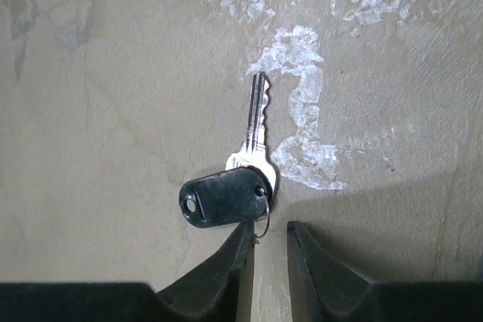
[request] Depth estimate for the loose key located at column 255, row 155, please. Tell me briefly.
[reply] 15.9 centimeters, roughly.
